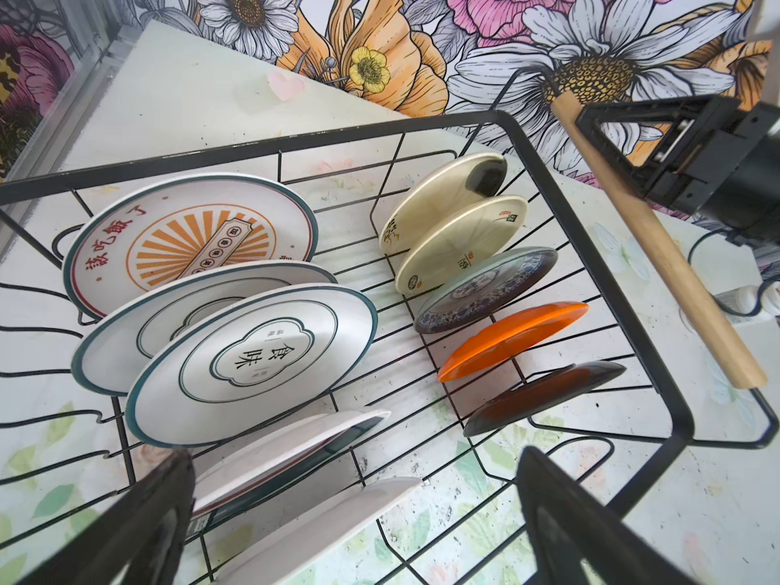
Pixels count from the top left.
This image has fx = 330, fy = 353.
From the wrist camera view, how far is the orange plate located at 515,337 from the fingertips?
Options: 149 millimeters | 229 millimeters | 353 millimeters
229 millimeters

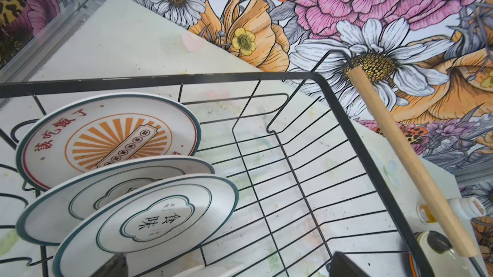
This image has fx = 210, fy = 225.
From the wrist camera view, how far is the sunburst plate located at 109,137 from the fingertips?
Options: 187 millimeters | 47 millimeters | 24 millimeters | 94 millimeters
187 millimeters

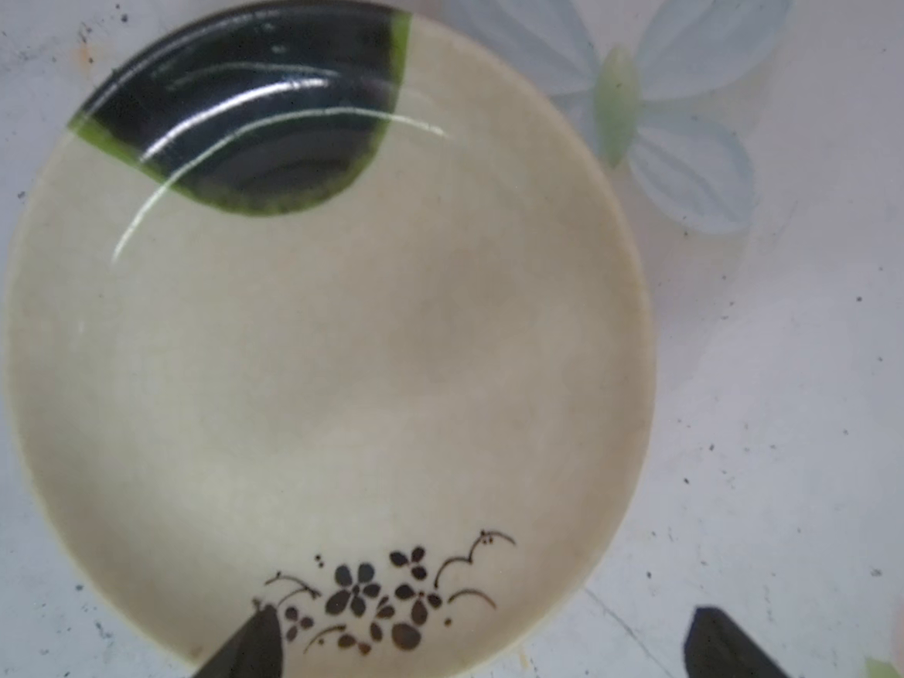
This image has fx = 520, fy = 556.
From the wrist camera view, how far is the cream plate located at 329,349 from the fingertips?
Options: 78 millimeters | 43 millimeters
78 millimeters

